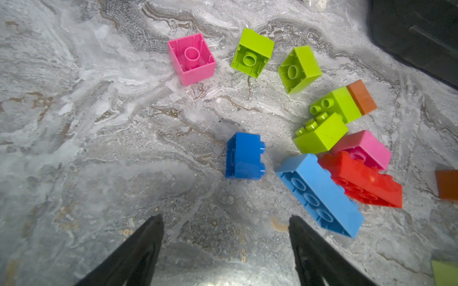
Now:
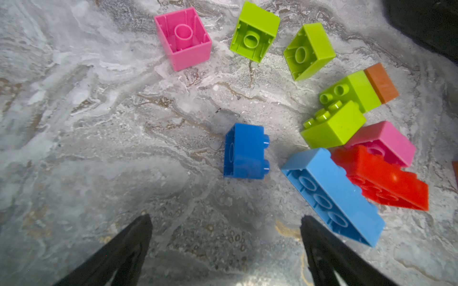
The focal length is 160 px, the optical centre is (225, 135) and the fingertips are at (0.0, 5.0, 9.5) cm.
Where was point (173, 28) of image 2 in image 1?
[183, 51]
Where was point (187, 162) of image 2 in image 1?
[194, 165]
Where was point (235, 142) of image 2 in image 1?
[236, 148]
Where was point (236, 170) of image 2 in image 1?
[237, 173]
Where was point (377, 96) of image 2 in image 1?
[358, 109]
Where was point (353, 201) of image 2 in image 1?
[337, 200]
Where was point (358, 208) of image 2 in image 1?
[341, 206]
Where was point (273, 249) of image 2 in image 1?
[269, 242]
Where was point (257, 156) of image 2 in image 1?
[255, 161]
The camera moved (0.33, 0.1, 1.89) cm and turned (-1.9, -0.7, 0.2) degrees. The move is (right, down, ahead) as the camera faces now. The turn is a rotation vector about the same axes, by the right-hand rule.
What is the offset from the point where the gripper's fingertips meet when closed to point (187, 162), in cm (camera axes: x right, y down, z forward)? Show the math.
In image 1: (194, 165)
Lens distortion: small
Without the rotation = (194, 165) rotated by (1.9, 0.7, -0.2) degrees = (196, 160)
Disparity in x = 196 - 187 = 9 px, too small to triangulate
Estimated depth ≈ 12.1 cm
Right of the camera = (x - centre x) × depth / focal length = (187 - 225) × 12.1 / 160 = -2.9 cm
Down from the camera = (y - centre y) × depth / focal length = (162 - 135) × 12.1 / 160 = 2.0 cm
From the fingertips = (right, down, depth) - fingertips = (-2.9, 2.0, 12.1) - (0.0, 5.0, 9.5) = (-2.9, -3.0, 2.6) cm
Would the fingertips close on that exact spot? no
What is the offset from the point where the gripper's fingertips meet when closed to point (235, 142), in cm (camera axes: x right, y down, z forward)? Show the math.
In image 1: (236, 148)
Lens distortion: small
Without the rotation = (236, 148) rotated by (1.9, 0.7, -0.2) degrees = (238, 143)
Disparity in x = 238 - 235 = 3 px, too small to triangulate
Estimated depth ≈ 9.8 cm
Right of the camera = (x - centre x) × depth / focal length = (235 - 225) × 9.8 / 160 = 0.6 cm
Down from the camera = (y - centre y) × depth / focal length = (142 - 135) × 9.8 / 160 = 0.4 cm
From the fingertips = (right, down, depth) - fingertips = (0.6, 0.4, 9.8) - (0.0, 5.0, 9.5) = (0.6, -4.6, 0.3) cm
Would the fingertips close on that exact spot? no
